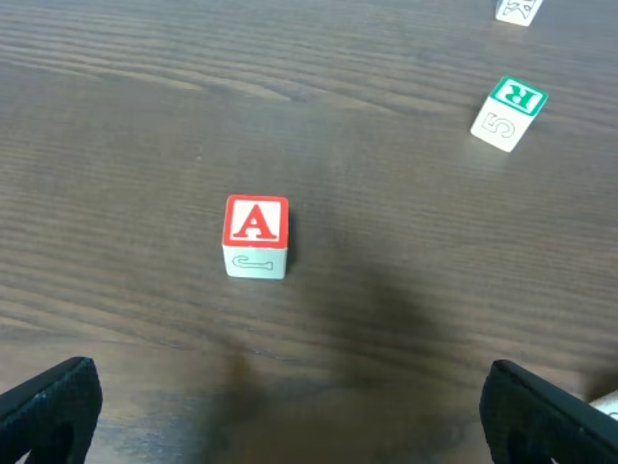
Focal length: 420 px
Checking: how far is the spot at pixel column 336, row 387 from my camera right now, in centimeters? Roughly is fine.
19
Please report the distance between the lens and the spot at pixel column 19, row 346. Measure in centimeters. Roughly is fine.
19
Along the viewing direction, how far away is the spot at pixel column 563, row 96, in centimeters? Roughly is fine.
32
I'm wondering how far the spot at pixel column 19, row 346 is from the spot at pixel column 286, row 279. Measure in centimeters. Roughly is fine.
13
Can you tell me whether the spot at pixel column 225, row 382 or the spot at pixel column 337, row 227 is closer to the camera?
spot at pixel column 225, row 382
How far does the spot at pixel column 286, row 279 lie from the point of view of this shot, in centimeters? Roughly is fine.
22
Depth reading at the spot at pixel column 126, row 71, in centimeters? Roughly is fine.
30
